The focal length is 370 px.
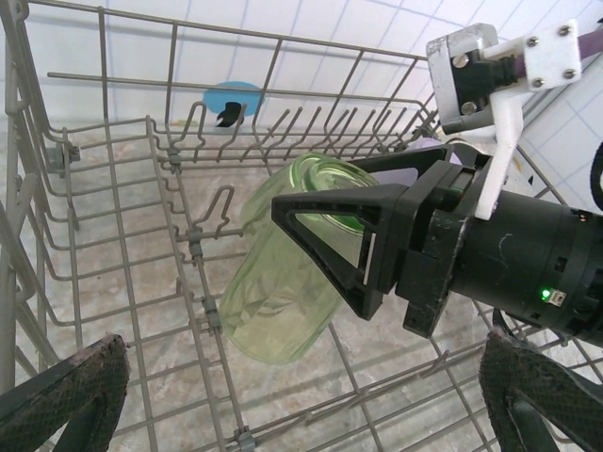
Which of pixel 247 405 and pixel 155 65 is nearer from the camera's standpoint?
pixel 247 405

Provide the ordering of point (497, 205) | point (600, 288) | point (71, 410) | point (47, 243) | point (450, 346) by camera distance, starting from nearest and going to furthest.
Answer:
1. point (71, 410)
2. point (600, 288)
3. point (497, 205)
4. point (47, 243)
5. point (450, 346)

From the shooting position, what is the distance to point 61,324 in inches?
12.18

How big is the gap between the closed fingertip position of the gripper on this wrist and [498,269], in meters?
0.105

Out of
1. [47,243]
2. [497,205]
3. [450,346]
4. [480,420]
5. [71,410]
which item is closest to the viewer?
[71,410]

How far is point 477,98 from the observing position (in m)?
0.141

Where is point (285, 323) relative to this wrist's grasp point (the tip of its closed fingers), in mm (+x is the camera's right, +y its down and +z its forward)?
(-12, 31, 151)

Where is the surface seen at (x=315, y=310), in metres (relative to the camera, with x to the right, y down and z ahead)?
(0.009, 0.053, 0.236)

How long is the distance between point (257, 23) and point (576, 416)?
1.577ft

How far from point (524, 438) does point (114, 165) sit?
1.407 ft

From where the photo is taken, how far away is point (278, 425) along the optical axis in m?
0.321

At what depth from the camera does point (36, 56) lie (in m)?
0.389

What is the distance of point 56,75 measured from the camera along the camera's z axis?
0.405 meters

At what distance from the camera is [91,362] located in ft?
0.262

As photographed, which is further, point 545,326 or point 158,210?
point 158,210

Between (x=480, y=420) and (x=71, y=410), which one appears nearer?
(x=71, y=410)

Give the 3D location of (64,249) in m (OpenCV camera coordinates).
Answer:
(-0.222, 0.020, 0.345)

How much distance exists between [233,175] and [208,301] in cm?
19.6

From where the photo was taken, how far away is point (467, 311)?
477 mm

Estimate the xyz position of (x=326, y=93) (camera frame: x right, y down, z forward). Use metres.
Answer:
(0.039, -0.201, 0.552)

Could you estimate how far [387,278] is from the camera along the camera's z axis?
15.9cm

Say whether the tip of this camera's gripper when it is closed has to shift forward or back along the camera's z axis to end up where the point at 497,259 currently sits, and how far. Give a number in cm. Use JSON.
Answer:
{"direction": "forward", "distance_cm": 6.1}

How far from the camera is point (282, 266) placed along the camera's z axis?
0.773 feet

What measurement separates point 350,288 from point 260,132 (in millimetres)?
435

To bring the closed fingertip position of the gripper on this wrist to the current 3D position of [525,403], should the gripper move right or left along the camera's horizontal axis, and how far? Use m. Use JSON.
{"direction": "right", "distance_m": 0.048}

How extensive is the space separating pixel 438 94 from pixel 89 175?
0.381 meters

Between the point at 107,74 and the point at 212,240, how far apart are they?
236mm
